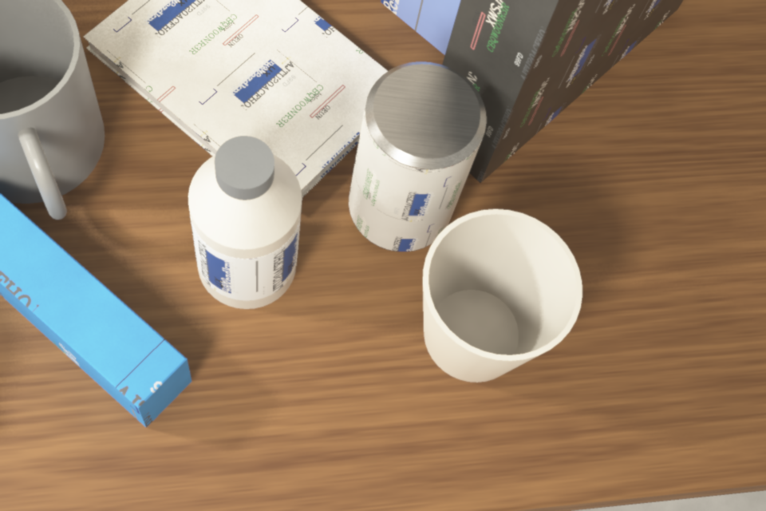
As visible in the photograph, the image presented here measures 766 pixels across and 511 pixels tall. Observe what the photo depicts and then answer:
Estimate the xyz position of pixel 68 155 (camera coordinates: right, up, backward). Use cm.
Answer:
(-18.5, 5.9, -63.2)

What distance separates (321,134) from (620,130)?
8.05 inches

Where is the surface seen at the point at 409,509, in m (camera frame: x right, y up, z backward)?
(0.015, -0.145, -0.614)

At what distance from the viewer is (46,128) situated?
0.594 metres

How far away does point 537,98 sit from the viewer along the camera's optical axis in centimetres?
63.9

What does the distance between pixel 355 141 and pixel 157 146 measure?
0.127m

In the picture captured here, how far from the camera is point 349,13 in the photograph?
2.423 feet

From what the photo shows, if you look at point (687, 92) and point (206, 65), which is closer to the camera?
point (206, 65)

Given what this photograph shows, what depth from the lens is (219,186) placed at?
54.4 centimetres

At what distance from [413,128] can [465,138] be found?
28 millimetres

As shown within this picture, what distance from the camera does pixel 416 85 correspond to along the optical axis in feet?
1.900

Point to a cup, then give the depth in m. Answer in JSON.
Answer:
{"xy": [497, 294], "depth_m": 0.662}

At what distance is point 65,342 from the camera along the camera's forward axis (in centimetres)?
58.5

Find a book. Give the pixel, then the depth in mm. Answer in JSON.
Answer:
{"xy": [245, 75], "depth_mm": 695}

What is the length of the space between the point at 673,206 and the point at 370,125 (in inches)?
9.60

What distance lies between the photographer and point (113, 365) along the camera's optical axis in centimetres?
58.0

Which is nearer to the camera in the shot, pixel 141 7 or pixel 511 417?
pixel 511 417

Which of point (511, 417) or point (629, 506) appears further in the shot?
point (629, 506)

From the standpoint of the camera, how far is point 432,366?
0.648 meters
